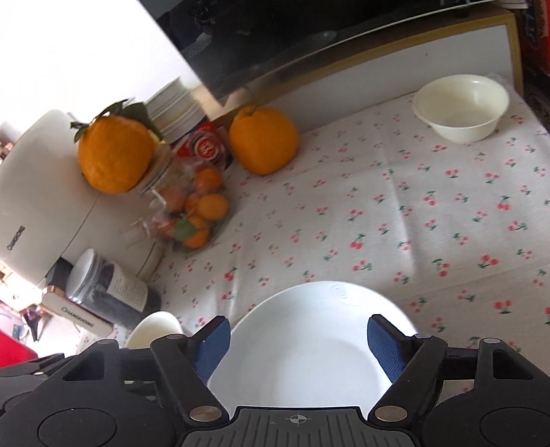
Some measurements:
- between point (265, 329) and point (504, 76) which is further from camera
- point (504, 76)
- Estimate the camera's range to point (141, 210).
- 0.413 m
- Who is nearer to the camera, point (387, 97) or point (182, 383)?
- point (182, 383)
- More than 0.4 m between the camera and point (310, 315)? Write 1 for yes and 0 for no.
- 0
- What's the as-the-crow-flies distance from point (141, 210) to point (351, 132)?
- 0.305 m
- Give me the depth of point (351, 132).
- 0.409 m
